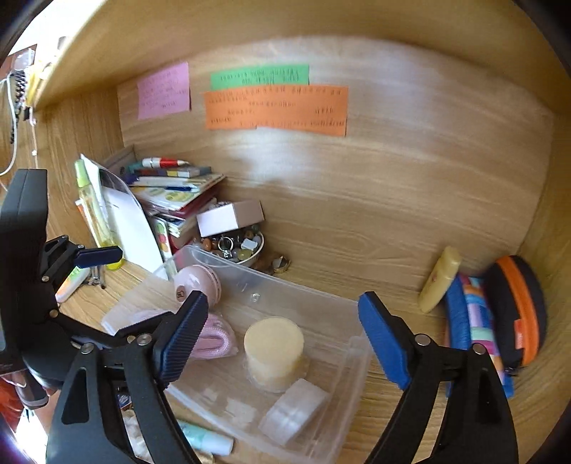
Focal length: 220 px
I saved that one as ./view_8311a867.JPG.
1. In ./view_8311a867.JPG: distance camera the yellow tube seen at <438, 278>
23.9 cm.
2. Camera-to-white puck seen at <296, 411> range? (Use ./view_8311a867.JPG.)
12.7 cm.
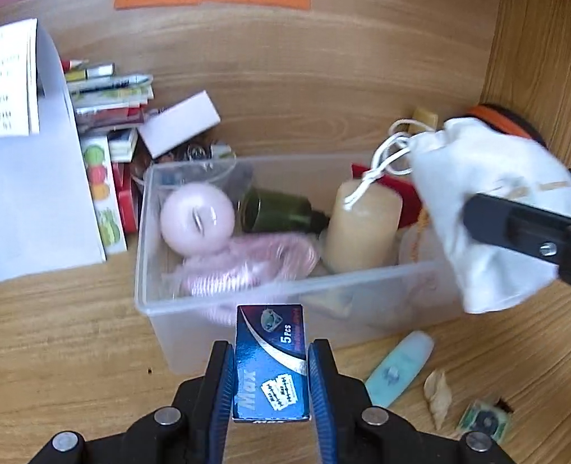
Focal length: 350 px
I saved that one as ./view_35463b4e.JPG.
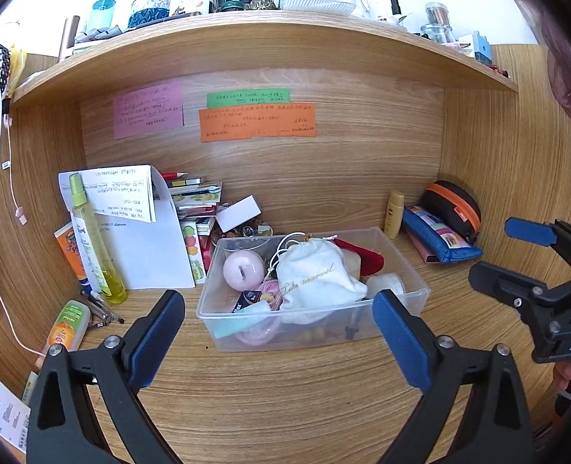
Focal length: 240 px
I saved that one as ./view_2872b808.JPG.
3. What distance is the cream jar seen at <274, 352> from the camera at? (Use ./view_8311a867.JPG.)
17.1 cm.
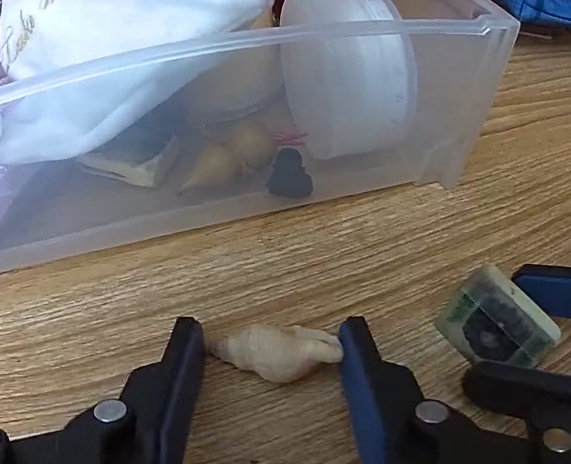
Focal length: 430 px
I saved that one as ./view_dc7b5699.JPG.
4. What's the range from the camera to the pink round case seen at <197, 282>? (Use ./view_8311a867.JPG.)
24.9 cm.
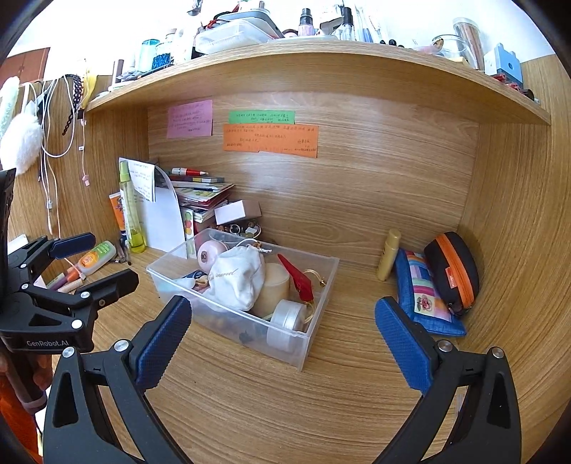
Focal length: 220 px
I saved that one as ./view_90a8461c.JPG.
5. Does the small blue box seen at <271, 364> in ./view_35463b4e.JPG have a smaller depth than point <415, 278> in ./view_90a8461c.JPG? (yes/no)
Yes.
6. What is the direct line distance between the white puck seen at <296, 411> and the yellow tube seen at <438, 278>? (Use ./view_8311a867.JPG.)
24.0 cm.
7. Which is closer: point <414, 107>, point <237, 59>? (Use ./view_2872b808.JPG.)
Point <237, 59>.
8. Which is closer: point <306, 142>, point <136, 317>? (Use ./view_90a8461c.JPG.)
Point <136, 317>.
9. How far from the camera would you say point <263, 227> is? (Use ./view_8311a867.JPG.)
35.9 cm.
